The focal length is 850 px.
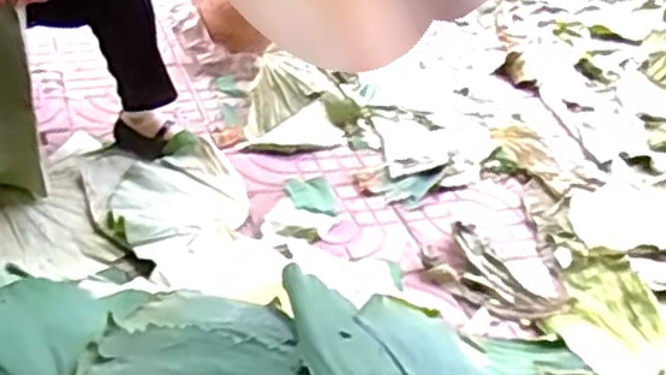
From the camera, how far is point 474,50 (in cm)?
247.1

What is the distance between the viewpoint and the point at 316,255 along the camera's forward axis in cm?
158.4

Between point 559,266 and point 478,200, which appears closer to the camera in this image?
point 559,266

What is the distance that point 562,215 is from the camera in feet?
5.784

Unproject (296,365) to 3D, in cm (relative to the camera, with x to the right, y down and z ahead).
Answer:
(-4.4, 20.8, 100.7)

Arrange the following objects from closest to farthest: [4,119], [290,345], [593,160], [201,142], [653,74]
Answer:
1. [290,345]
2. [4,119]
3. [201,142]
4. [593,160]
5. [653,74]

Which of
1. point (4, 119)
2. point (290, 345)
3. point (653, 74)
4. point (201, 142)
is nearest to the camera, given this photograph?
point (290, 345)

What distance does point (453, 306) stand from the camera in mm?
1504

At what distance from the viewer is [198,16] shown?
2.181 meters

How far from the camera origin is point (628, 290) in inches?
61.02

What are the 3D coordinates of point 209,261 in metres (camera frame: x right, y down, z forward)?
(-0.218, 0.129, 1.499)

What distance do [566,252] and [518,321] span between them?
8.90 inches

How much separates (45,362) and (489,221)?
3.264 ft

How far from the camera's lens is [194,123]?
197.4cm

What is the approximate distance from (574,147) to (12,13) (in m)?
1.277

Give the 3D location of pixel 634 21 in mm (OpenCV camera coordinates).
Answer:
(974, -538, 2768)

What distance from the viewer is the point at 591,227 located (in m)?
1.720

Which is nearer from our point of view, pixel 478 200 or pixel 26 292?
pixel 26 292

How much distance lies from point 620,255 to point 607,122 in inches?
25.52

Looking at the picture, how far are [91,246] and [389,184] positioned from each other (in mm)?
642

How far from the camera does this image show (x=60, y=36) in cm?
219.8

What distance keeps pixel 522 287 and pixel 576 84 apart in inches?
37.50

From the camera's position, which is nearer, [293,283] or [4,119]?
[293,283]
